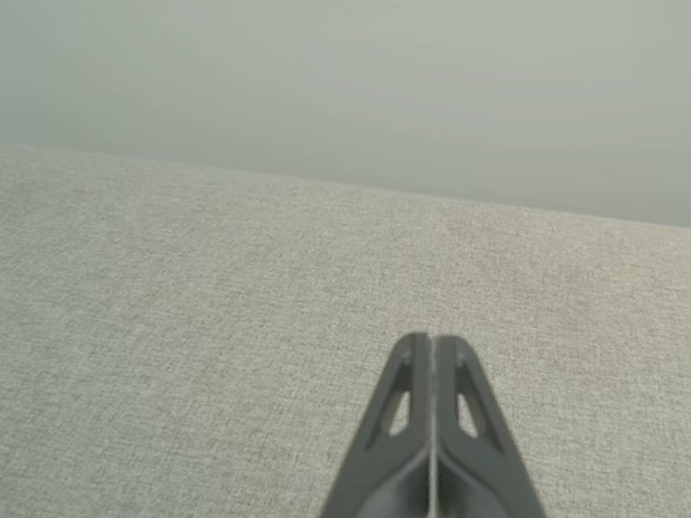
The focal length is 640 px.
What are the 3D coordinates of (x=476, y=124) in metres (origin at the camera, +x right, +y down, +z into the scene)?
(0.136, -0.139, 0.655)

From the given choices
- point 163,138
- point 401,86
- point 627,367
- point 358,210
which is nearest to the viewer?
point 627,367

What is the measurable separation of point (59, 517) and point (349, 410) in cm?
11.7

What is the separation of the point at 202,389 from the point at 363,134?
46.0 centimetres

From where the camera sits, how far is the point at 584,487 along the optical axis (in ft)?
0.80

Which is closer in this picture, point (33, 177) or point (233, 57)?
point (33, 177)

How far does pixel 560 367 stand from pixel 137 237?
252 millimetres

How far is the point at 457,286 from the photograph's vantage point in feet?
1.16

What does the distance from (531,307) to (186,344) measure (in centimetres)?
18.0

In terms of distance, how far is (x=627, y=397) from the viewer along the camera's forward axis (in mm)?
283

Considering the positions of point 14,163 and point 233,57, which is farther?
point 233,57

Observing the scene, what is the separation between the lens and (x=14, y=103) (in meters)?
0.80

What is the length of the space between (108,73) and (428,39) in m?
0.36

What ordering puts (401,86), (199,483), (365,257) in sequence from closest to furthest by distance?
(199,483) < (365,257) < (401,86)

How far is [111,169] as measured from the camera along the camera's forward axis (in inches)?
18.92

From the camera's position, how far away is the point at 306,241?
393mm

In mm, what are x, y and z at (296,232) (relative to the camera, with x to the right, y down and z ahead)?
(-30, -16, 402)

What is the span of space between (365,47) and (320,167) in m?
0.15

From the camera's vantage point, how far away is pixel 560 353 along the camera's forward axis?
30.7 centimetres

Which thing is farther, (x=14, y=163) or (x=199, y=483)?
(x=14, y=163)

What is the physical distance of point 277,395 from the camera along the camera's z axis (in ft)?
0.93

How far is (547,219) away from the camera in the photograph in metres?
0.44

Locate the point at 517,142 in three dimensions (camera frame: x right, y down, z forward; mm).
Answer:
(179, -121, 655)
